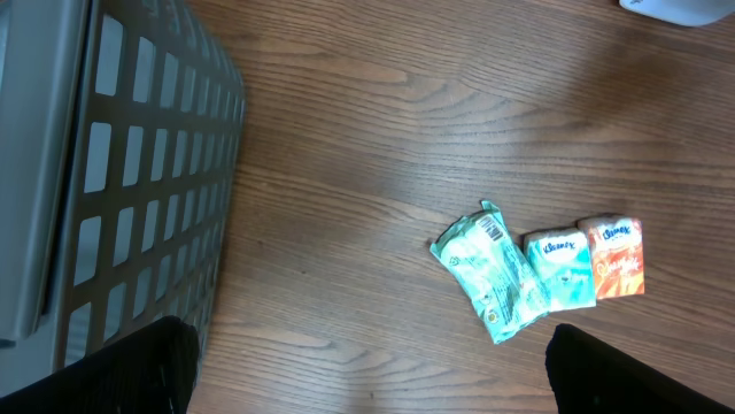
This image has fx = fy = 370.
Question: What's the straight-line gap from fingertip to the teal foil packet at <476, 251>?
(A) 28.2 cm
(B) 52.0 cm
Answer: (A)

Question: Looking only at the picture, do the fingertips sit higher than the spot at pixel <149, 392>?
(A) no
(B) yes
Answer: (B)

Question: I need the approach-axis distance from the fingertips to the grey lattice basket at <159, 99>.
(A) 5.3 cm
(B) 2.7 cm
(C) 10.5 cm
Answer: (C)

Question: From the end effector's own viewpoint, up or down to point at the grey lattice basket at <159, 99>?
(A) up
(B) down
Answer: (A)

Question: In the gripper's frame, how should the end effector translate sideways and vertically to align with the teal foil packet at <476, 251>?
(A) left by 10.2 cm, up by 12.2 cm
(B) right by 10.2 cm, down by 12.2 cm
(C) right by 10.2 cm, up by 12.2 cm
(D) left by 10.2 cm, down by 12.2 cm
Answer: (B)

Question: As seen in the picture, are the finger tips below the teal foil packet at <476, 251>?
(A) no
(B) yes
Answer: (B)

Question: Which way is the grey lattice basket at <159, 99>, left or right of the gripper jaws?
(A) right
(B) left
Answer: (B)

